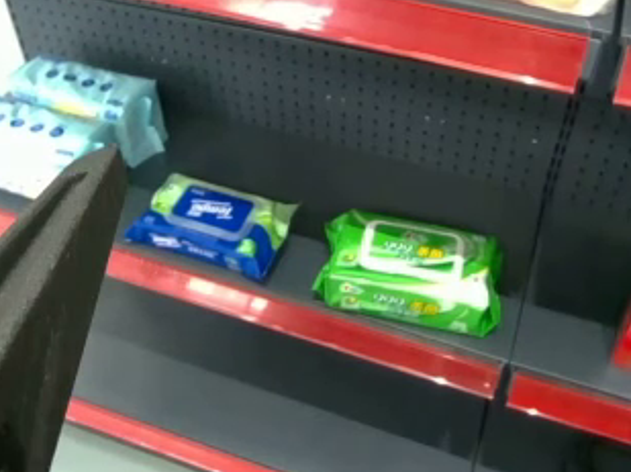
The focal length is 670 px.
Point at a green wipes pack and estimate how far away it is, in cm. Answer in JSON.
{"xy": [411, 270], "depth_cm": 69.4}
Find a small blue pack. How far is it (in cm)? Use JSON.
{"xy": [211, 217], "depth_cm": 76.6}
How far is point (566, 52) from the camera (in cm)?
44.1
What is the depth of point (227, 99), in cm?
91.8
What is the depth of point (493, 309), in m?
0.693
